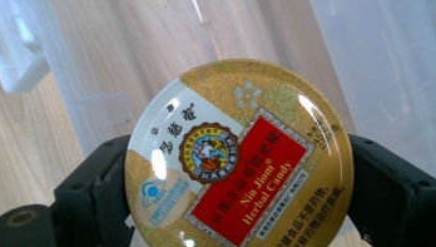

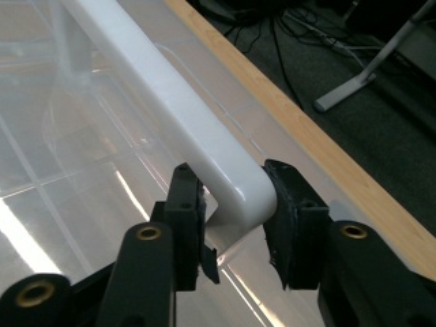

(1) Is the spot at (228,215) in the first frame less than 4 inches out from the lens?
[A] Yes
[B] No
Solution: A
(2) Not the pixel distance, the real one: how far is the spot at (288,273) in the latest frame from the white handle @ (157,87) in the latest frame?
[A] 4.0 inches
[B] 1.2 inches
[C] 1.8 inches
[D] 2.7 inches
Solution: D
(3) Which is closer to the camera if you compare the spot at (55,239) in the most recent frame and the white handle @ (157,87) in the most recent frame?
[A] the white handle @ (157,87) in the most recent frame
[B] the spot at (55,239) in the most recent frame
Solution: A
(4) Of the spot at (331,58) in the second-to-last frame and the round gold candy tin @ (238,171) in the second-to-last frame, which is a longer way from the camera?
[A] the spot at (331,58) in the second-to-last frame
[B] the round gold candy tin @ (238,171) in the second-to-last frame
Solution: A
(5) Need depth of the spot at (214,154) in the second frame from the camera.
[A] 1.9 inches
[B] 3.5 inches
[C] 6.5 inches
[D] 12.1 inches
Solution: B
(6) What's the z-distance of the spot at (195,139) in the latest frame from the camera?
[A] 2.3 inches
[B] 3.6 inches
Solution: B
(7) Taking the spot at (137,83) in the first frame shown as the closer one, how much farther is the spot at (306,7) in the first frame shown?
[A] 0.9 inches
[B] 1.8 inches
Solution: B
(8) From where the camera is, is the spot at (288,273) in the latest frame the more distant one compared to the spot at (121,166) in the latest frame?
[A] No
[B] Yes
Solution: A
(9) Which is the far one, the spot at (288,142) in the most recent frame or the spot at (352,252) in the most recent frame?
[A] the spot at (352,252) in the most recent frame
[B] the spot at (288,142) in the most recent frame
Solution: B
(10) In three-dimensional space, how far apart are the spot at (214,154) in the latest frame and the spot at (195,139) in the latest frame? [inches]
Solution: 0.3 inches
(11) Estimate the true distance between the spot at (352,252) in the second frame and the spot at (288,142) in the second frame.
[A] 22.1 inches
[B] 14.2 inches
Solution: B
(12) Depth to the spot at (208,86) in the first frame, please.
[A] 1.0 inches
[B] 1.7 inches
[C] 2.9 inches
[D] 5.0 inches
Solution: C
